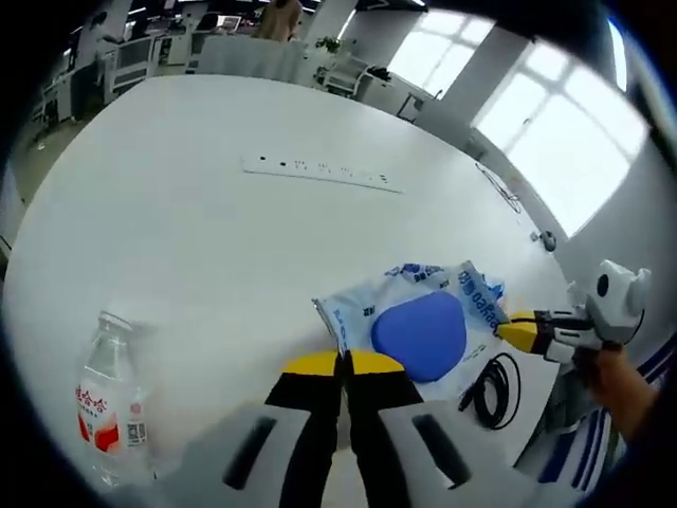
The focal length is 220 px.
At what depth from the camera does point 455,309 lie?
187 millimetres

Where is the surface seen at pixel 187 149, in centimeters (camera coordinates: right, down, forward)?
(-24.1, -15.6, 25.3)

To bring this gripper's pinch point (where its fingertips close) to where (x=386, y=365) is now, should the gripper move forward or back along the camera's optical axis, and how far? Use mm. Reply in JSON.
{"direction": "back", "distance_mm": 31}

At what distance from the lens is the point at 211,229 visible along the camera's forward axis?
20.5 cm

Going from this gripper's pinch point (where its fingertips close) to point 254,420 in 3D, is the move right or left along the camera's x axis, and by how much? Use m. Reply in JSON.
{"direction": "left", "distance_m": 0.026}

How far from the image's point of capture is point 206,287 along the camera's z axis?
0.17 metres

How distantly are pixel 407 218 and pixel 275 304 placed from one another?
0.881ft

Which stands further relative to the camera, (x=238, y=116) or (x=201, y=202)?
(x=238, y=116)

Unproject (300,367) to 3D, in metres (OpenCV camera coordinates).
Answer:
(-0.020, 0.053, 0.092)

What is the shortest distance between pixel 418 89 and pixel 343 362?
3.76m

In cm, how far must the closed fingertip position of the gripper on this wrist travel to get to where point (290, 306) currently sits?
8.7

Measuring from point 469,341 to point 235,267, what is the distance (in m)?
0.24

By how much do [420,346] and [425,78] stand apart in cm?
383.9

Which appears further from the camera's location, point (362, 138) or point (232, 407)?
point (362, 138)

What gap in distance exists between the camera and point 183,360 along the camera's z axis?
12.6 centimetres

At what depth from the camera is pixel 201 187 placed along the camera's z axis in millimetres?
227

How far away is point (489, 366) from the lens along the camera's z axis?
0.23 m

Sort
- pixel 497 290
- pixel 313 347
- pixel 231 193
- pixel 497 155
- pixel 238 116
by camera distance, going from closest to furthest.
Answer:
1. pixel 313 347
2. pixel 231 193
3. pixel 497 290
4. pixel 238 116
5. pixel 497 155

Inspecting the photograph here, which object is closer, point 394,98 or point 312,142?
point 312,142

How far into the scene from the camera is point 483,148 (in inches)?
76.73

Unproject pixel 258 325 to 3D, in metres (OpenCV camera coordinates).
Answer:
(-0.074, 0.063, 0.174)

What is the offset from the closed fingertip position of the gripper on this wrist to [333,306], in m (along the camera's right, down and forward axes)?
(-0.004, -0.018, 0.007)

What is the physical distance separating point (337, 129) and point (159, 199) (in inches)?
16.96

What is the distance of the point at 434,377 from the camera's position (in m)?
0.14

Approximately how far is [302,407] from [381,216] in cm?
30.4

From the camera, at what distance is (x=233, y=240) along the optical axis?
21.0 centimetres

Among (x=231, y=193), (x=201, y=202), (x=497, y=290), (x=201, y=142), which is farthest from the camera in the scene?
(x=497, y=290)
